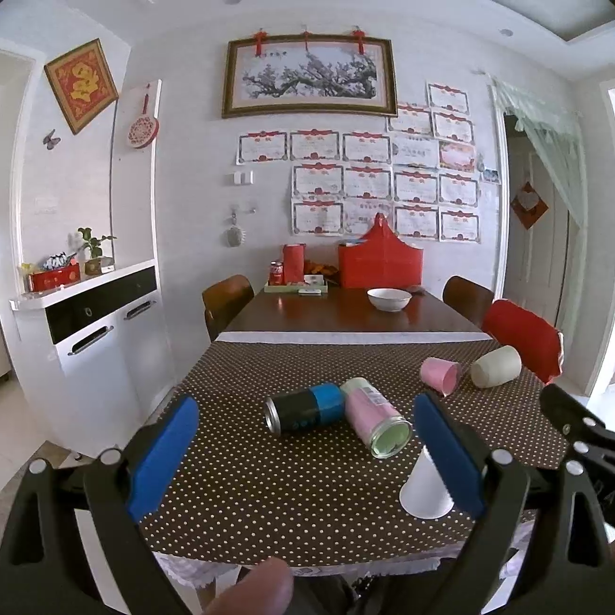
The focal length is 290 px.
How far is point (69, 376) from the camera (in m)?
0.878
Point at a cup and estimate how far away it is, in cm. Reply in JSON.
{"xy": [423, 487], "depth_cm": 26.6}
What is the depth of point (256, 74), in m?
1.233
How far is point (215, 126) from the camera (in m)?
1.355
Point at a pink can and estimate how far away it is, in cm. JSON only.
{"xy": [375, 421], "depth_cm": 37.4}
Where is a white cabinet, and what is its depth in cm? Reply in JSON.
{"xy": [94, 340], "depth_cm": 104.5}
